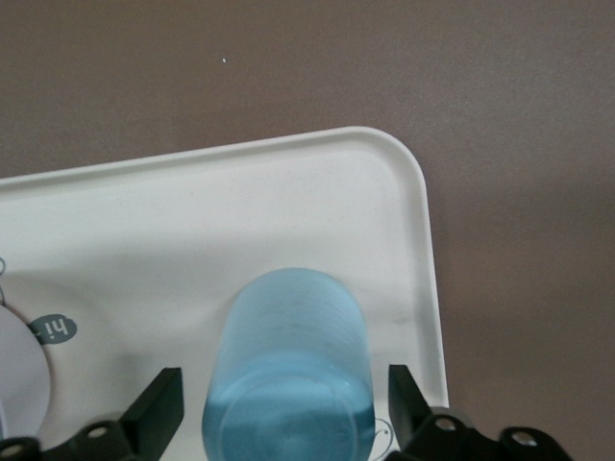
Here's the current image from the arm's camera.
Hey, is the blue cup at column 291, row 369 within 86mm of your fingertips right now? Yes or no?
Yes
